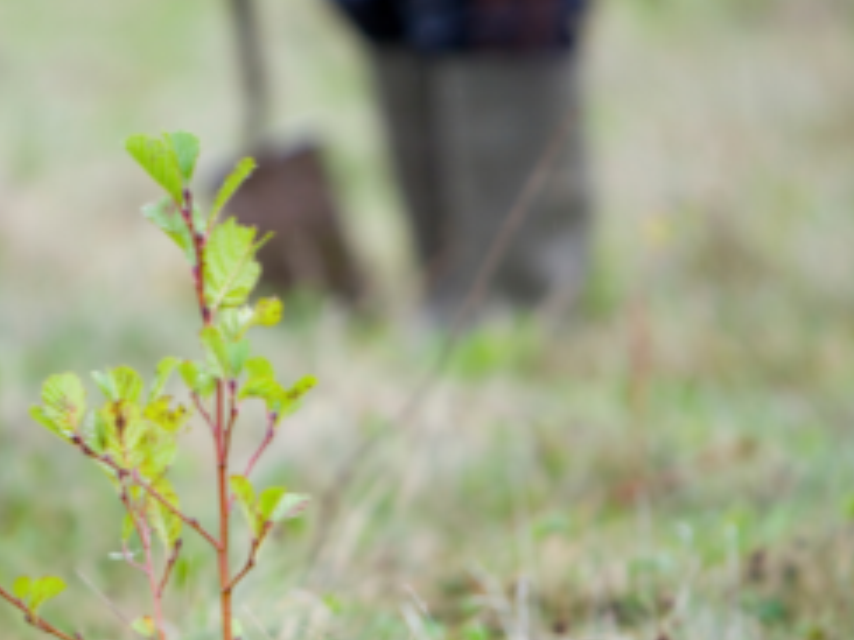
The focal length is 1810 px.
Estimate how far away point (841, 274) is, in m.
2.601
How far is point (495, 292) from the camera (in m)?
2.592
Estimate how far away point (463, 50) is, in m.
2.458
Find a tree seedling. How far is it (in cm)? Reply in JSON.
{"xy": [148, 456], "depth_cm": 108.5}
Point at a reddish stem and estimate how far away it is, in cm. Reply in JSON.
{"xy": [148, 571], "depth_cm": 112.6}
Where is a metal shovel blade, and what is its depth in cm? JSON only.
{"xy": [299, 222], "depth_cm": 273.1}
